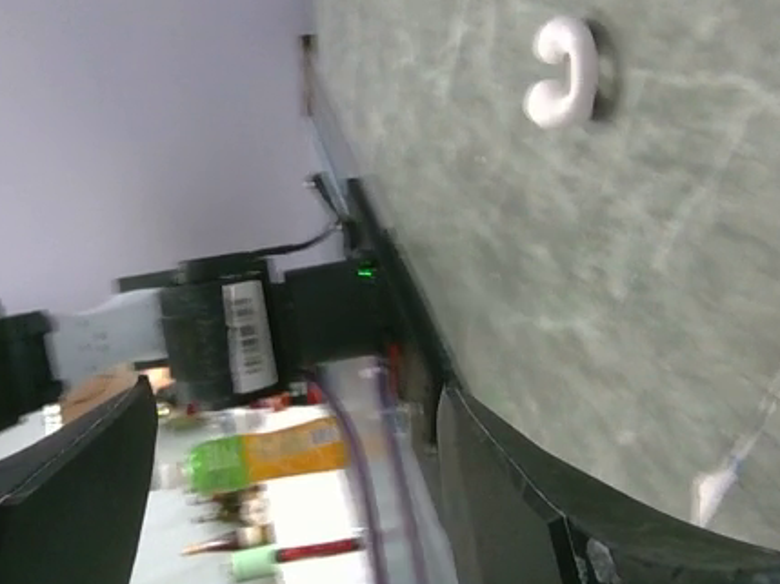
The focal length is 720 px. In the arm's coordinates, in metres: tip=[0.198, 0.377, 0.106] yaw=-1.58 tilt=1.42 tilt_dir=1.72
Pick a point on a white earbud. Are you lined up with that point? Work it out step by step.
White earbud: pixel (555, 106)
Where the gripper would land if lowered vertically: (706, 341)
Offset right in the picture ≈ -0.075 m
Offset up in the picture ≈ -0.001 m
Picture right, in the arm's axes = (cos(yaw), sin(yaw)) = (cos(-1.58), sin(-1.58)) = (-0.009, -1.000)
Picture up, in the arm's axes = (-sin(yaw), cos(yaw)) = (1.000, -0.009)
Move = offset right · picture right + offset up · picture up = -0.075 · (-0.009, -1.000) + (-0.001) · (1.000, -0.009) = (0.000, 0.075) m
Target = tip + move = (0.198, 0.377) + (0.000, 0.075) = (0.198, 0.452) m
Distance to move = √(0.000² + 0.075²) = 0.075 m
Lined up (within 0.02 m)? 0.075 ≥ 0.02, so no
